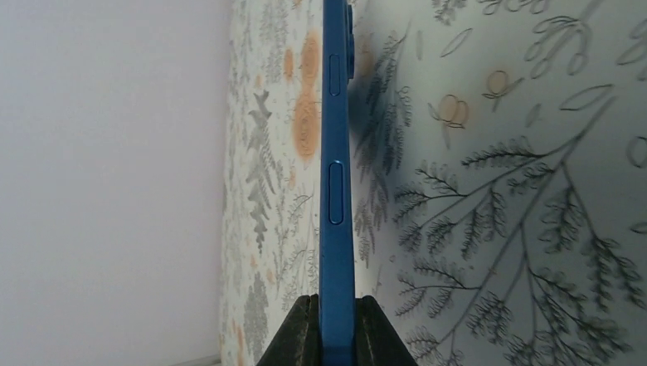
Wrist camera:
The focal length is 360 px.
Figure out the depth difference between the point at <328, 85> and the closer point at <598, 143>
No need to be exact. The point at <328, 85> sits 3 cm further back.
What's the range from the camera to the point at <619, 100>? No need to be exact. I'd estimate 8 cm.
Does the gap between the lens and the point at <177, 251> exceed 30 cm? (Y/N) Y
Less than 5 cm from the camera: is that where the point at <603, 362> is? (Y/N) N
